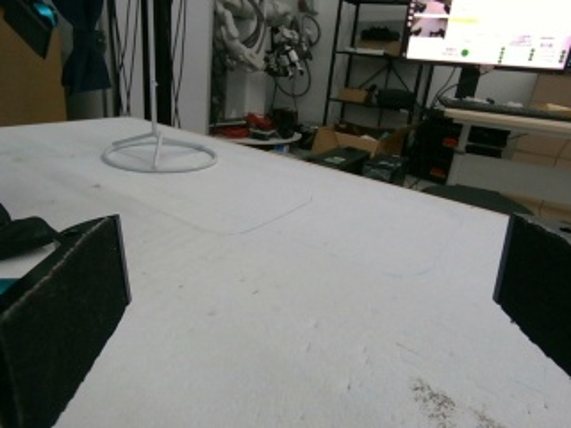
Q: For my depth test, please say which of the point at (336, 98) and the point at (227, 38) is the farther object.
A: the point at (336, 98)
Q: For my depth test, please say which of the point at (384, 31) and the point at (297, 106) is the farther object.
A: the point at (297, 106)
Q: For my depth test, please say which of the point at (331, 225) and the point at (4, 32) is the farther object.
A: the point at (4, 32)
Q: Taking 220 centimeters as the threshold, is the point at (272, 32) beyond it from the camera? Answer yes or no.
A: yes
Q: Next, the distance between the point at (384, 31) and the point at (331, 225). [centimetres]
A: 301 centimeters
